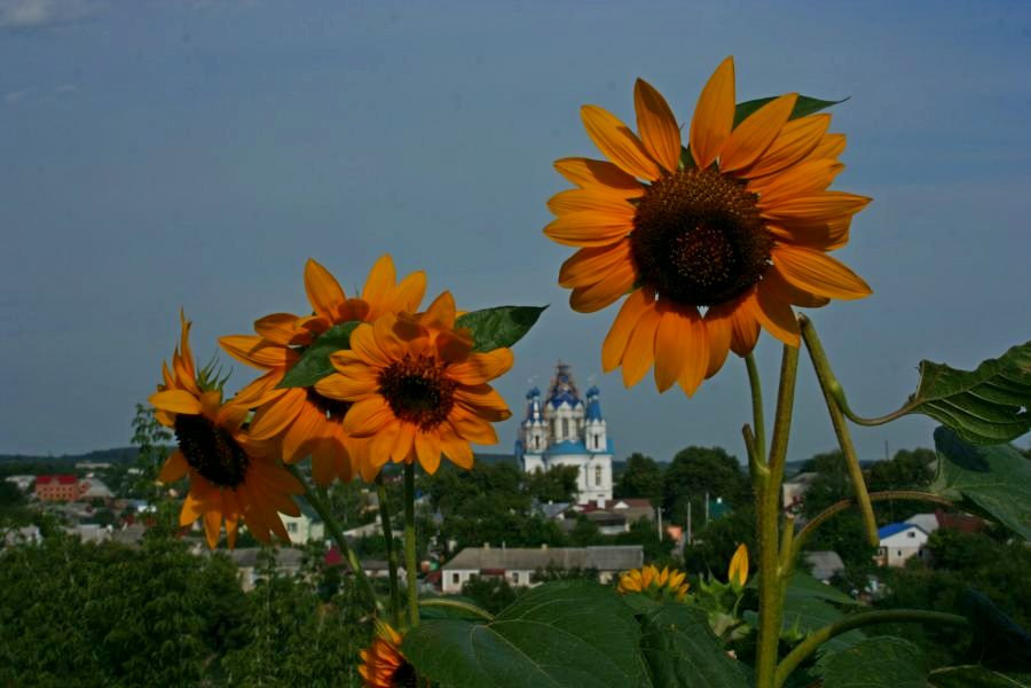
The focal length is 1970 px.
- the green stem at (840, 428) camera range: 1083mm.
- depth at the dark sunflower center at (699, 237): 1038mm.
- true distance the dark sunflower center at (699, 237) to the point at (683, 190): 29mm.
